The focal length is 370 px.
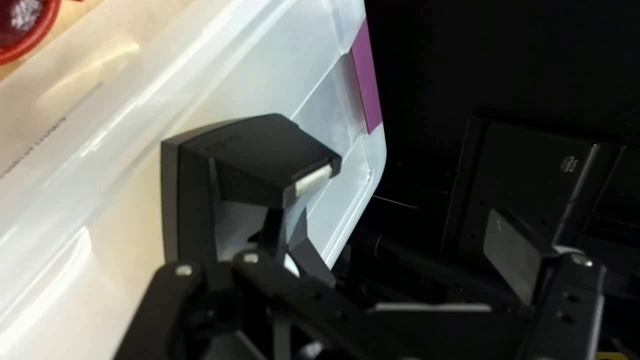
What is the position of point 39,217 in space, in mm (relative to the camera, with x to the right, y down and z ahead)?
(-98, 13, 128)

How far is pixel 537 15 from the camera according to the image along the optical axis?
0.484m

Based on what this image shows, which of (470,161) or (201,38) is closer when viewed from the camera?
(201,38)

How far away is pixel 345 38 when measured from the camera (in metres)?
0.264

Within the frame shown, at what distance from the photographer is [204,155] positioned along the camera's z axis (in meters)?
0.142

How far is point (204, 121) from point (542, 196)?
559 mm

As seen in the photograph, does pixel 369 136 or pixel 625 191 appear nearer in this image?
pixel 369 136

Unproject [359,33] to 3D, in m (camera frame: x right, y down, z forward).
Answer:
(0.030, -0.111, 0.277)

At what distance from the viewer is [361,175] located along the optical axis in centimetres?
37.7

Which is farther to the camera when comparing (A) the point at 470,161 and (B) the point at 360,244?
(B) the point at 360,244

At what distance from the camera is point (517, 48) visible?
514mm

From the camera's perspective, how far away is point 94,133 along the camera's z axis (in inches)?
5.29

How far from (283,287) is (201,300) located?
26 mm

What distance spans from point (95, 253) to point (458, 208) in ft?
2.039

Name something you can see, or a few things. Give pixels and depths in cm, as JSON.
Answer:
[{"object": "tape dispenser", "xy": [250, 155], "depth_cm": 14.9}]

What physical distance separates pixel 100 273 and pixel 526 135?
566mm

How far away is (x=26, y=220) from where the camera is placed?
0.125 m

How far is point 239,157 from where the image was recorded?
0.477 ft
